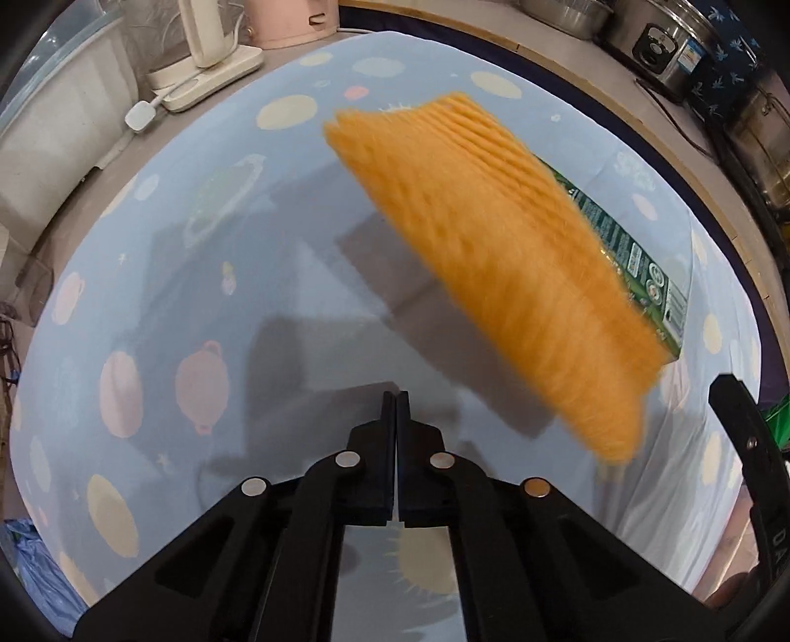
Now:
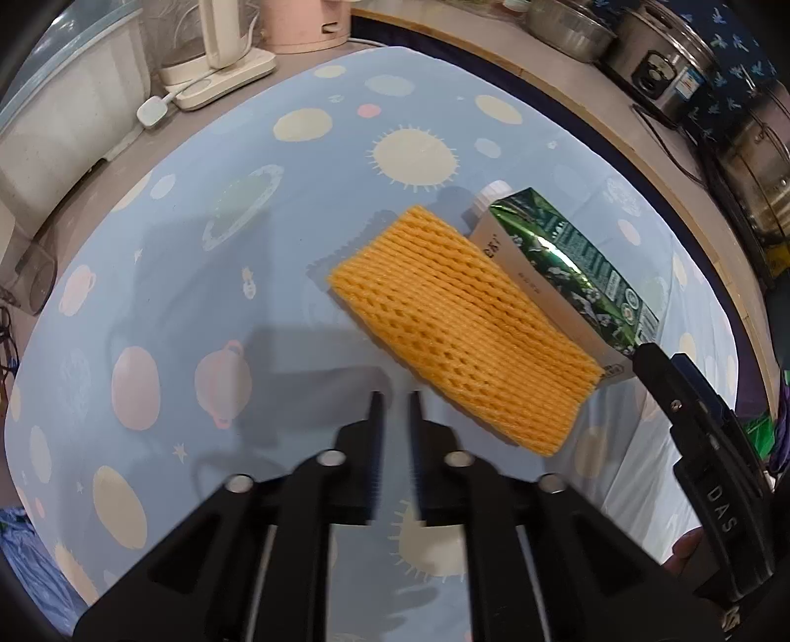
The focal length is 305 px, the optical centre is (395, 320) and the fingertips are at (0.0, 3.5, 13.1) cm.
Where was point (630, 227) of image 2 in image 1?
[645, 202]
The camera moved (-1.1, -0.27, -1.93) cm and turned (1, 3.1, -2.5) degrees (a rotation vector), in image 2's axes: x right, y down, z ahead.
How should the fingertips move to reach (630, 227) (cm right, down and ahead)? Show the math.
Match in image 1: (645, 202)
Lens distortion: too large to triangulate
Depth ≈ 21.6 cm
Right of the camera ≈ 22.4 cm
Down from the camera ≈ -8.8 cm
From the fingertips = (right, down, depth) - fingertips = (22.4, -8.8, 21.6) - (0.0, 3.5, 13.1) = (22.4, -12.3, 8.5) cm
Would closing now pinch that exact spot? no
